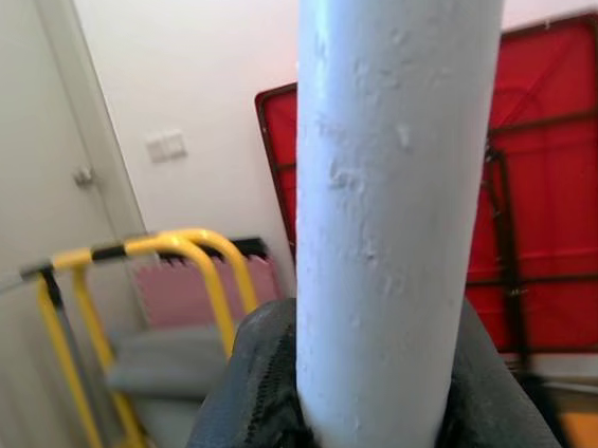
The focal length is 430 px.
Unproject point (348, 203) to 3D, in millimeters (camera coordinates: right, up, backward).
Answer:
(7, 3, -56)

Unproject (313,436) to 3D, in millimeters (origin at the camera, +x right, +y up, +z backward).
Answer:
(2, -32, -65)

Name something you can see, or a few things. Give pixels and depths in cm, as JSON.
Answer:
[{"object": "white handle", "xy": [393, 215], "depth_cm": 5.5}]

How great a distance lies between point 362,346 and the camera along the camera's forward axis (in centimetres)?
6.0

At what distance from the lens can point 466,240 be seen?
60 millimetres

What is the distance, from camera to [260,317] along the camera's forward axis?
7.9 cm

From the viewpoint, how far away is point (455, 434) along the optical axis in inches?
2.49

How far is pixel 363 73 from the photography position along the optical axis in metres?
0.05

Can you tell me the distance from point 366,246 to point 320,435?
0.03 metres

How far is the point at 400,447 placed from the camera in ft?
0.21

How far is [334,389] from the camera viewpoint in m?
0.06

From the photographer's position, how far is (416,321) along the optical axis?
60 mm

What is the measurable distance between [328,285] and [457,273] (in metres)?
0.02

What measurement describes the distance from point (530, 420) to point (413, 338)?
21 millimetres
